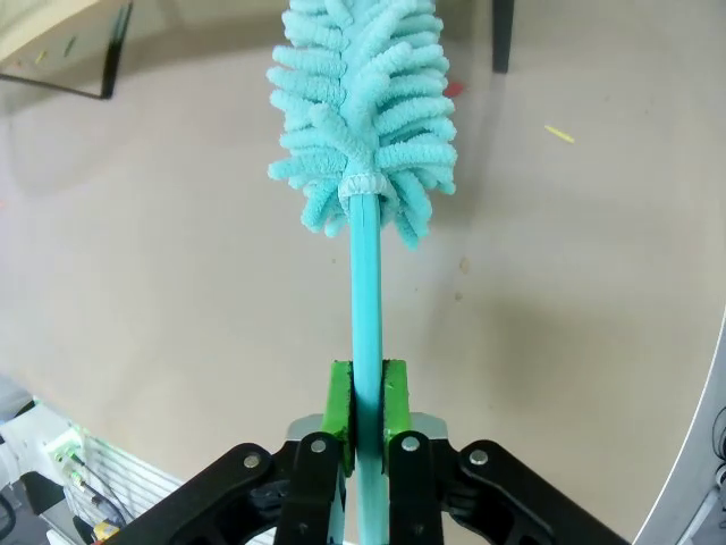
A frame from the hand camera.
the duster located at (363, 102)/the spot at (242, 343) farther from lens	the spot at (242, 343)
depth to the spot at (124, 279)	386 millimeters
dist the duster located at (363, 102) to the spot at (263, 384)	285 millimeters
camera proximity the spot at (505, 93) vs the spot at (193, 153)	the spot at (505, 93)
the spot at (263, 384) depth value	352 millimeters
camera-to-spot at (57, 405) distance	476 millimeters
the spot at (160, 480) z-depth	628 millimeters
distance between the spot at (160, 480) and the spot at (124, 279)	453 millimeters
